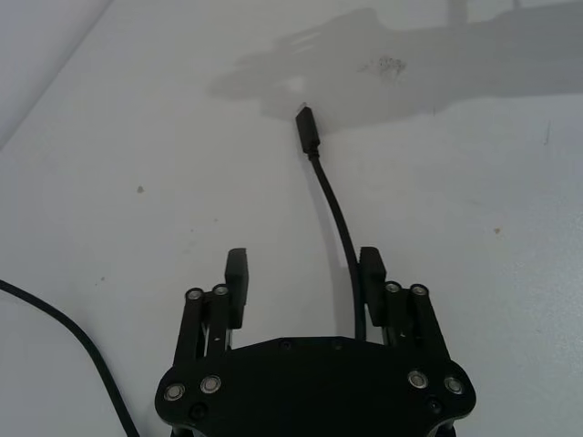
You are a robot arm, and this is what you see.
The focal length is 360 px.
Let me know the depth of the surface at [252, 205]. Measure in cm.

Approximately 22.2 cm.

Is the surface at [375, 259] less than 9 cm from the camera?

No

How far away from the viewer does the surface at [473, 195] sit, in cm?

Maybe 18.3 cm.

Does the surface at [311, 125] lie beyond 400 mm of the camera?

No

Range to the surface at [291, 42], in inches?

About 10.4 in.

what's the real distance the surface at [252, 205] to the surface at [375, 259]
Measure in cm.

Around 9.1 cm.

